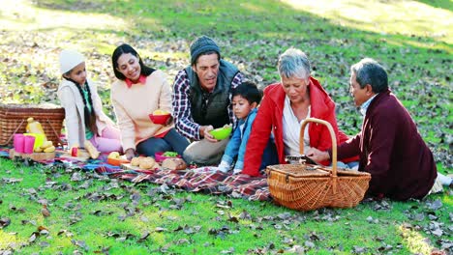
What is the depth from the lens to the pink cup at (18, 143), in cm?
1695.3
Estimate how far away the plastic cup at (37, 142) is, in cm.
1701.6
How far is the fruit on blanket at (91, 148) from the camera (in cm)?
1778.1
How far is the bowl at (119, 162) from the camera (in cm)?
1715.6
